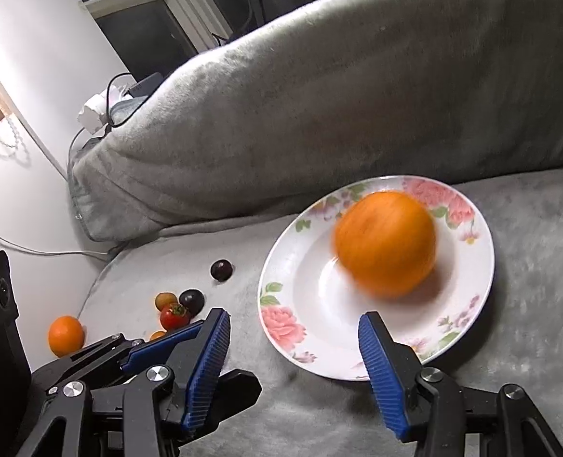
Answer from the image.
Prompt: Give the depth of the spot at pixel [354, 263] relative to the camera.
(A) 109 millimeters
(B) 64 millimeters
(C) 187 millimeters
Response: (C) 187 millimeters

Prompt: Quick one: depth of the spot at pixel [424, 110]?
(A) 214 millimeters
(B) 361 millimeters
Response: (A) 214 millimeters

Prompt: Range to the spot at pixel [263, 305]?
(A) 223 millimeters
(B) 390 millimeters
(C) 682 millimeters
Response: (A) 223 millimeters

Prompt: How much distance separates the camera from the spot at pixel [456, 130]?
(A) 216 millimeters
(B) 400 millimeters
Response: (A) 216 millimeters

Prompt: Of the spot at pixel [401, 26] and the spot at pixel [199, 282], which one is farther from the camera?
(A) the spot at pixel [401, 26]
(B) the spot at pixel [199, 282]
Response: (B) the spot at pixel [199, 282]

